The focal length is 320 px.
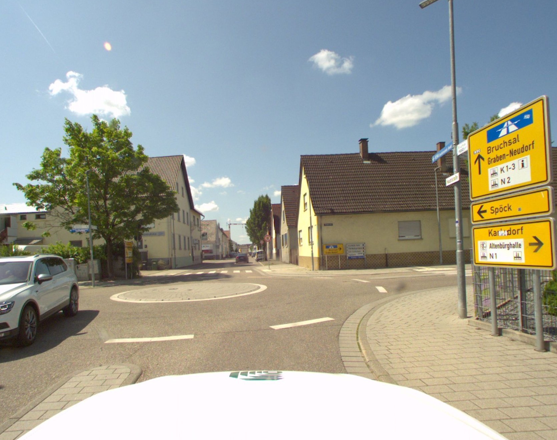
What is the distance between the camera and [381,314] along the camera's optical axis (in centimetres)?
712

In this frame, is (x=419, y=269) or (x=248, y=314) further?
(x=419, y=269)

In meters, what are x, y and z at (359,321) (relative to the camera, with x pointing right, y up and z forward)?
(1.65, -2.09, 6.70)

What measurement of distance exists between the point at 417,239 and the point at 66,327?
71.3 feet

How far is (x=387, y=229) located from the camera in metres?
23.0

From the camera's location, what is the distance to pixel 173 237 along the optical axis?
35099 mm

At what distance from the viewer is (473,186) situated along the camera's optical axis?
5.75 meters

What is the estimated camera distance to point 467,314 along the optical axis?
22.0 ft

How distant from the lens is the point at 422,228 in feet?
76.4

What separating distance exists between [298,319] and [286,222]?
103 ft

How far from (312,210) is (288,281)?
31.3 feet

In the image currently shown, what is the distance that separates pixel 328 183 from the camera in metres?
24.7

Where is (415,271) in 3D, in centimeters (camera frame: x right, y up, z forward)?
(774, -297, 1910)

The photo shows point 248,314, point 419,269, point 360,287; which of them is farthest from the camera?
point 419,269

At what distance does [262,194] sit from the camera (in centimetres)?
5109

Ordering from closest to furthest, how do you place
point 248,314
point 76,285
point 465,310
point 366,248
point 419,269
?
point 465,310 < point 248,314 < point 76,285 < point 419,269 < point 366,248

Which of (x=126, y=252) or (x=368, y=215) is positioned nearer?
(x=126, y=252)

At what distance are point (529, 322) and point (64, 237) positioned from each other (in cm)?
3907

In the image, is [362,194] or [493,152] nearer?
[493,152]

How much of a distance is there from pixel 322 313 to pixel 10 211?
1636 inches

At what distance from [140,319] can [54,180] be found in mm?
18113

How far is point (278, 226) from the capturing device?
164 feet

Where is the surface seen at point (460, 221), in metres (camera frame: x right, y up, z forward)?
(3.48, -0.06, 6.58)
